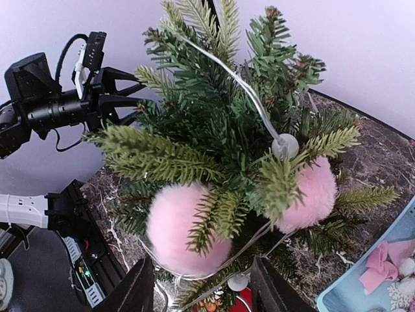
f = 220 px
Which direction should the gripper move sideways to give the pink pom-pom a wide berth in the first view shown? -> left
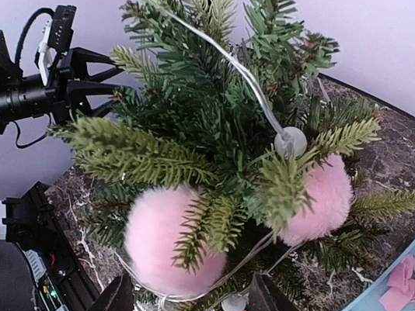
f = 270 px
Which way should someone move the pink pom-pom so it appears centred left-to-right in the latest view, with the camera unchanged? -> left
